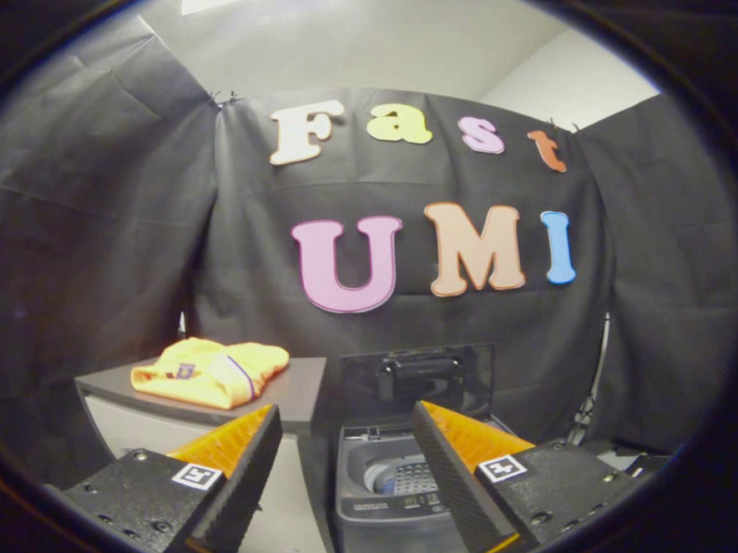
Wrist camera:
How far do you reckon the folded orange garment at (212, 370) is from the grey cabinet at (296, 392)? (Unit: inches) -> 4
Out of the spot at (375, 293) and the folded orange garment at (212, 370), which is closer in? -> folded orange garment at (212, 370)
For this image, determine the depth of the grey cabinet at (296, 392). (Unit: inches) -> 12
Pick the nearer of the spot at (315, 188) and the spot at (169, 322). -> spot at (169, 322)
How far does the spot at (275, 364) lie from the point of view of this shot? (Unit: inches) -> 16
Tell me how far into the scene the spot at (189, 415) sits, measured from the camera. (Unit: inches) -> 9
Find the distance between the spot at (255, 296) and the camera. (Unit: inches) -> 30
